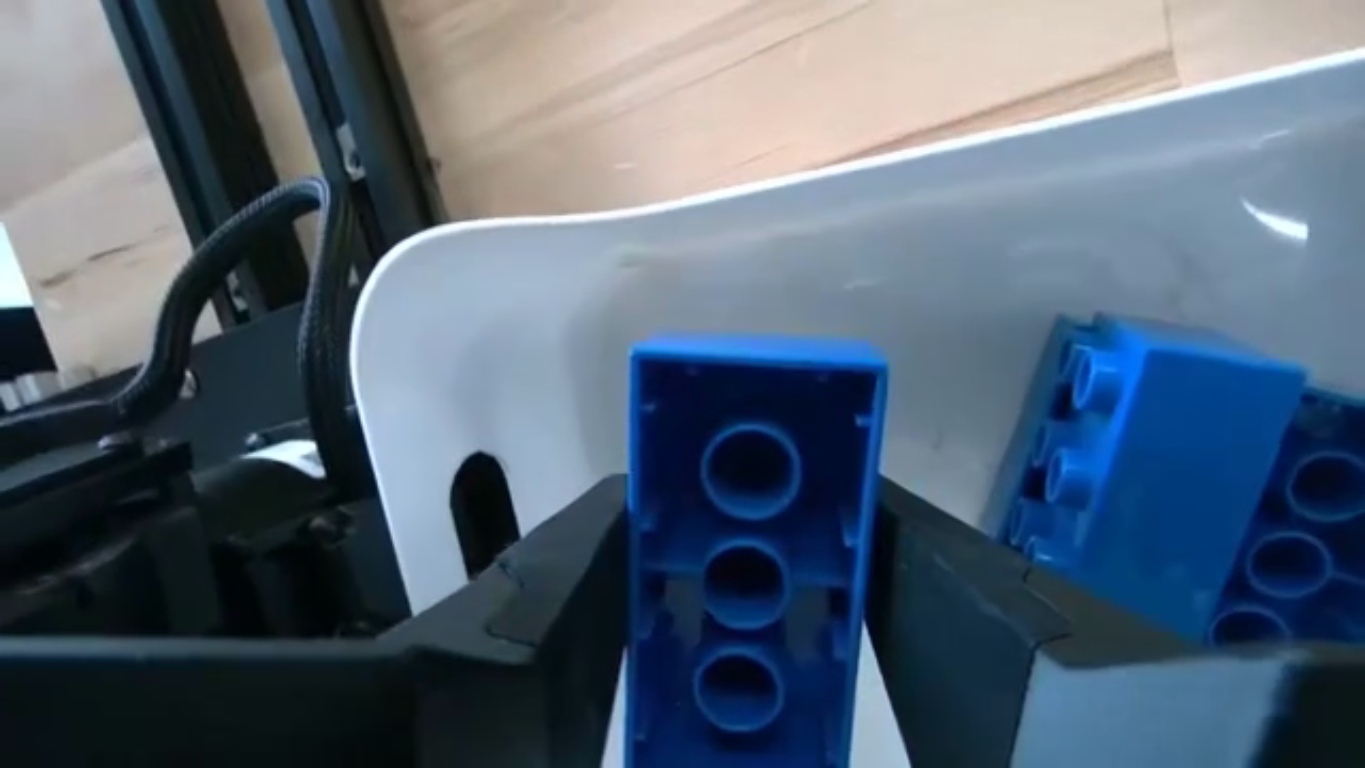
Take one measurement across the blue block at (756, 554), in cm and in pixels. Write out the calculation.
Physical span: about 3.0 cm
Edge pixels: (629, 552), (868, 556)
Span in pixels = sqrt((868 - 629)^2 + (556 - 552)^2) = 239 px
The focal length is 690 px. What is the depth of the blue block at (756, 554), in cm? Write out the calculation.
Distance = focal length * physical span / span in pixels = 690 * 3.0 / 239 = 8.7 cm
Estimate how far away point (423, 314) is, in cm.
12.5
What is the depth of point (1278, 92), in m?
0.126
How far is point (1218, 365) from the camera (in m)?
0.092
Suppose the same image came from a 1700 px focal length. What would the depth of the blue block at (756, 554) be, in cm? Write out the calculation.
Distance = focal length * physical span / span in pixels = 1700 * 3.0 / 239 = 21.3 cm
